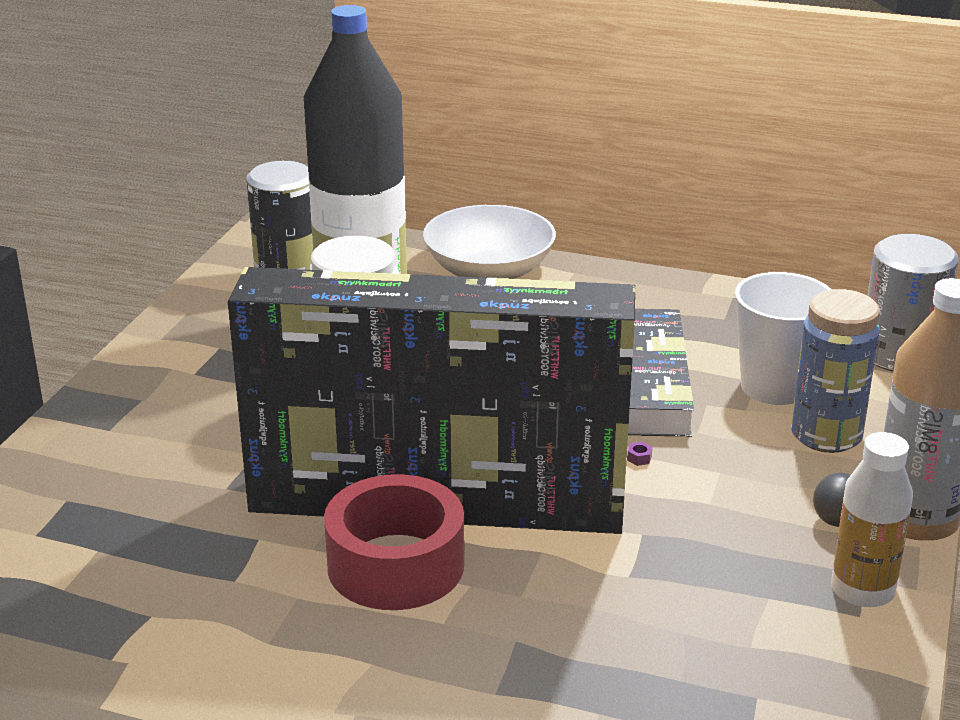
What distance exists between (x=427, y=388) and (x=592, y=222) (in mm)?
799

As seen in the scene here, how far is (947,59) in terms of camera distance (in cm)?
166.9

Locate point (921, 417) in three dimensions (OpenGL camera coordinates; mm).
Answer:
(330, -43, -1144)

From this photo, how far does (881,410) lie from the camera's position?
1.357 metres

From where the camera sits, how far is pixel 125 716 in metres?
1.033

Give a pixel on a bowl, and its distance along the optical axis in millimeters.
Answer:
[489, 241], 1621 millimeters

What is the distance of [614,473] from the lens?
117.4 centimetres

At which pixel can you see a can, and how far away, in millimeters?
[906, 287], 1363 millimeters

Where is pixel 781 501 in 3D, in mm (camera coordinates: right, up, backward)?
(244, -115, -1241)

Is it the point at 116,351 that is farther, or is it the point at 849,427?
the point at 116,351

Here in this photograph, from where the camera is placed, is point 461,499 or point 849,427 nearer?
point 461,499

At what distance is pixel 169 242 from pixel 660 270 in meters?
2.132

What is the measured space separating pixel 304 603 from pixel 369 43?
1.660 feet

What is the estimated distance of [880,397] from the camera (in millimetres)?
1375

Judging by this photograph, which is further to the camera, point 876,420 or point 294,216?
point 294,216

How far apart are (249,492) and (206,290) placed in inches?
15.21

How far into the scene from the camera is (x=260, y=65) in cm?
450.0

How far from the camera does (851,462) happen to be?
128.8 cm

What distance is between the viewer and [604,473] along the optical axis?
1.175 m
